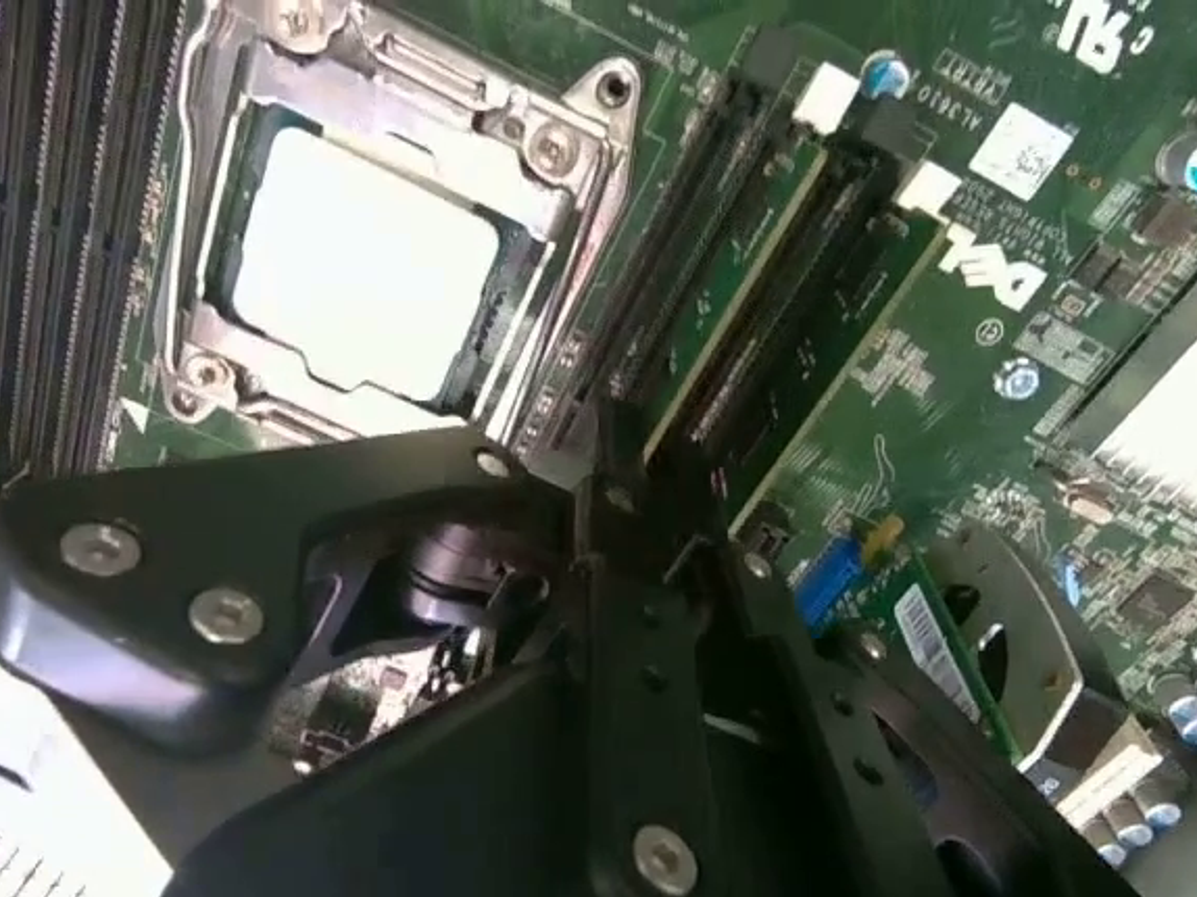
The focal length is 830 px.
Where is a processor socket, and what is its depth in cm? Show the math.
Pixel: (399, 213)
Edges: (175, 208), (600, 255)
Apparent span = sqrt((600 - 175)^2 + (255 - 208)^2) = 428 px
Physical span: about 8.0 cm
Depth = focal length * physical span / apparent span = 830 * 8.0 / 428 = 15.5 cm
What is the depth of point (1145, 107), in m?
0.13
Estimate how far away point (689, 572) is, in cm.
12.8
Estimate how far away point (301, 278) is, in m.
0.15
